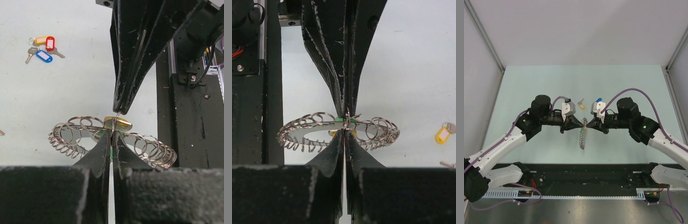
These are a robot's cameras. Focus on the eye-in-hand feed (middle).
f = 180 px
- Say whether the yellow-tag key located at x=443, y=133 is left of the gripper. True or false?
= false
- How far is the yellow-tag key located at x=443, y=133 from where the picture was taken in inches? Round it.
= 16
